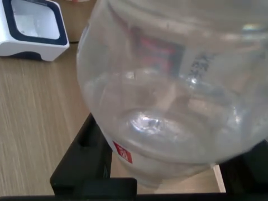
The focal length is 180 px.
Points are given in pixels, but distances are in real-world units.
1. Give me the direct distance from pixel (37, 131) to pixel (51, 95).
3 in
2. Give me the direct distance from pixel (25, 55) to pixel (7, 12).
3 in
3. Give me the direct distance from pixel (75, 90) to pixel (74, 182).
16 in
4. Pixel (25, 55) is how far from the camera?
13 in
